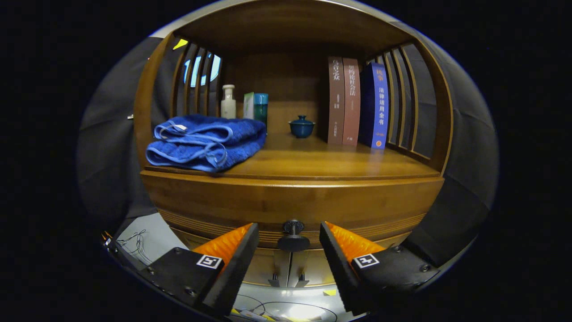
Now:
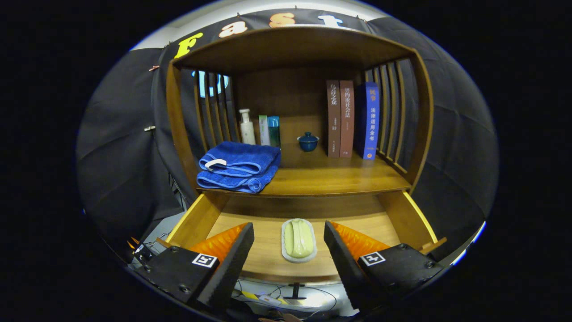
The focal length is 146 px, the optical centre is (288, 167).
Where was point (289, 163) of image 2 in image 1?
[277, 147]
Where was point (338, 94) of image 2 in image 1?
[341, 70]
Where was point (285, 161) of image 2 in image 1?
[272, 146]
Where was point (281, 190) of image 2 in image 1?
[259, 170]
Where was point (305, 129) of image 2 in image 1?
[299, 114]
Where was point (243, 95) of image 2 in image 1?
[232, 74]
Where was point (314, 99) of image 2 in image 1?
[310, 83]
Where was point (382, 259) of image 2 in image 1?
on the gripper
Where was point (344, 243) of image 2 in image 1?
on the gripper
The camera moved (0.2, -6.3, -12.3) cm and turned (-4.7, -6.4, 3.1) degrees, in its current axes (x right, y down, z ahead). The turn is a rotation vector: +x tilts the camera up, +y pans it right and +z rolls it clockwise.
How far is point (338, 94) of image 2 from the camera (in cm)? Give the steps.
Same point in image 1: (341, 70)
Lens distortion: too large to triangulate
Depth by eye: about 33.4 cm
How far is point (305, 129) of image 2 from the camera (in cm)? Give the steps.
Same point in image 1: (299, 114)
Lens distortion: too large to triangulate
Depth by eye: about 56.7 cm
